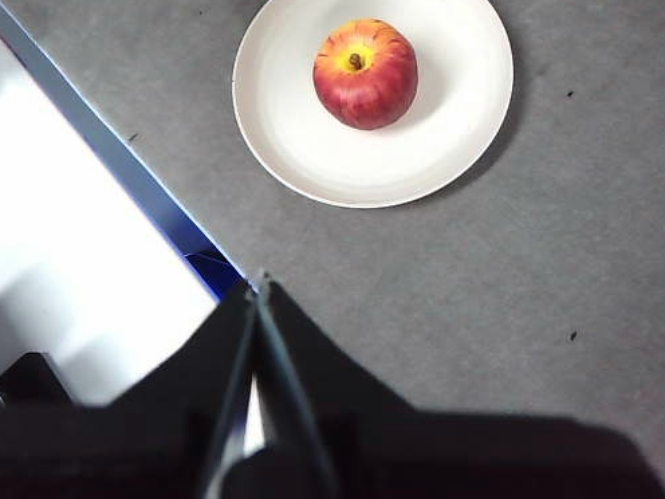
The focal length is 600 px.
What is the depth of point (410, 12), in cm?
46.5
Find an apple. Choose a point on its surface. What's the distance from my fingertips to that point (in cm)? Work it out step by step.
Where the fingertips would meet: pixel (263, 291), depth ≈ 13.4 cm
Apple: pixel (366, 73), depth ≈ 39.4 cm
Ahead = object depth − fingertip depth = 39.4 − 13.4 = 26.0 cm
Right of the fingertips ≈ 6.7 cm
Down from the fingertips ≈ -9.2 cm
Distance = √(ahead² + right² + down²) = √(26.0² + 6.7² + (-9.2)²) = 28.4 cm
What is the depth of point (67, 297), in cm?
46.3
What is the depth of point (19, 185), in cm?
49.9
